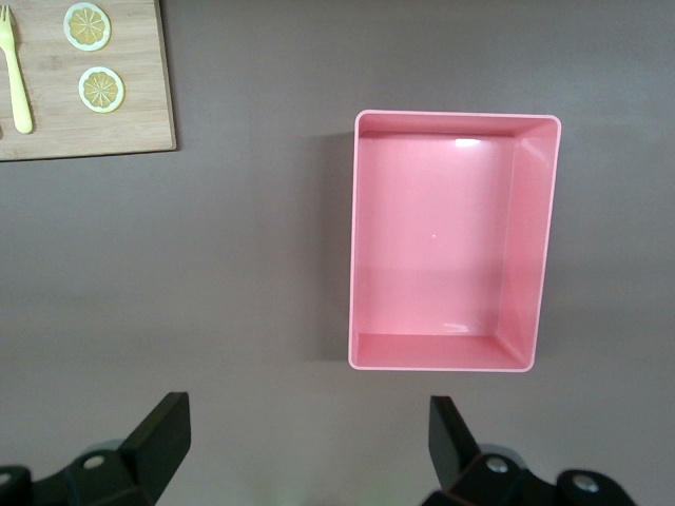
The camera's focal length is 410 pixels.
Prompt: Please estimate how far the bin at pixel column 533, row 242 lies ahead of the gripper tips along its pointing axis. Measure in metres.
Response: 0.36 m.

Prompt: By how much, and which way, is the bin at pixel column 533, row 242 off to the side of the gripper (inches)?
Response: Right: 10 in.

